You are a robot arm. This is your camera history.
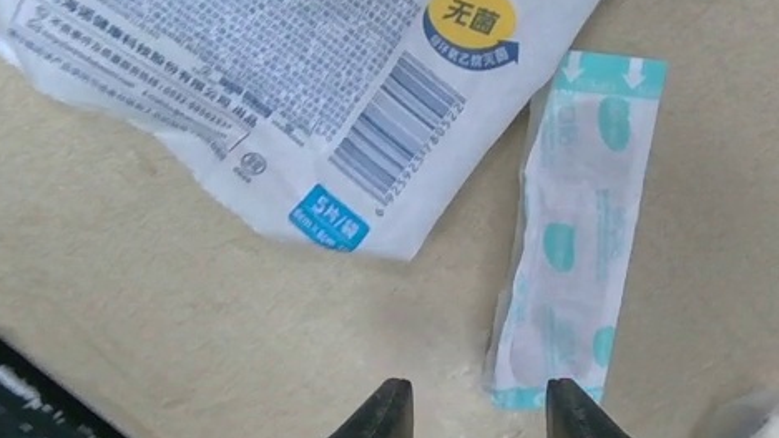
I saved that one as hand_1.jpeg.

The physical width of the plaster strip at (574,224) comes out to 2.8 centimeters.
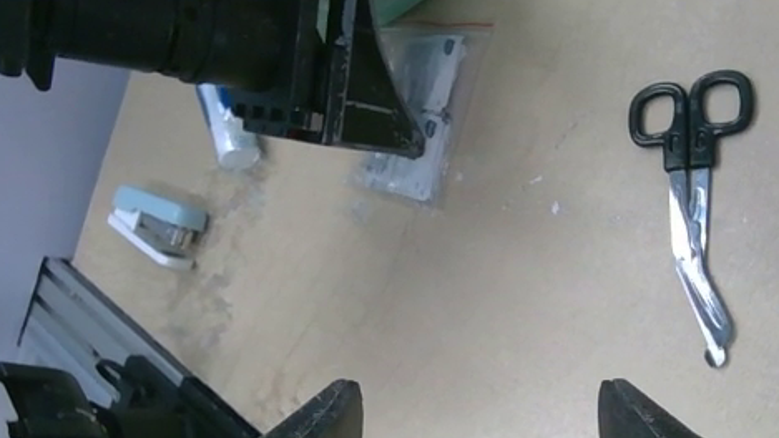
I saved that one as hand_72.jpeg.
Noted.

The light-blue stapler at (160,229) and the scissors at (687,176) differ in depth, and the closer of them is the scissors.
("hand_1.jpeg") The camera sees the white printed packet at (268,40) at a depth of 14.2 centimeters.
